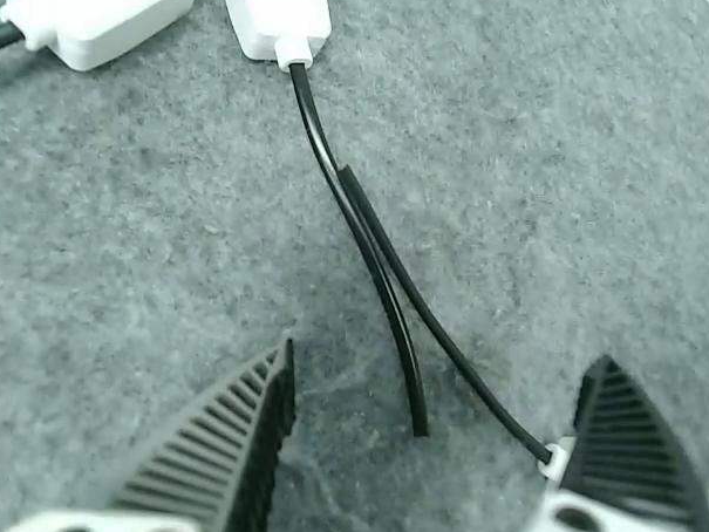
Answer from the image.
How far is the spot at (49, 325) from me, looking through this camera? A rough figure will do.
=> The depth is 14 centimetres.
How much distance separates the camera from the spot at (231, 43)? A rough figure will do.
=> I'd say 18 centimetres.
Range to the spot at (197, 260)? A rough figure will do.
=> Roughly 16 centimetres.
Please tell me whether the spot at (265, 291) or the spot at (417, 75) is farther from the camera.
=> It would be the spot at (417, 75).
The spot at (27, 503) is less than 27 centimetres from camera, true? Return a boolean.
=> True
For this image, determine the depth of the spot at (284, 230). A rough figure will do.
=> 18 centimetres.
